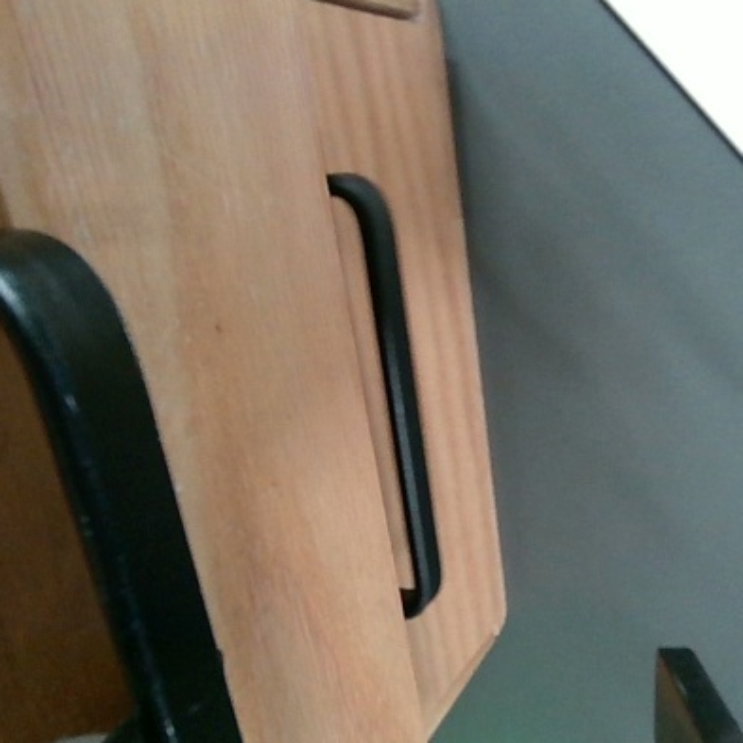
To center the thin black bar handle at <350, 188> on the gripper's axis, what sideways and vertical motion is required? 1.3 inches left; 4.5 inches up.
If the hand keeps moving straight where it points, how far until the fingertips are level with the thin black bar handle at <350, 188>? ~3.8 inches.
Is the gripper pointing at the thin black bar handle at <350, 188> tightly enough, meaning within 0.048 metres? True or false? False.
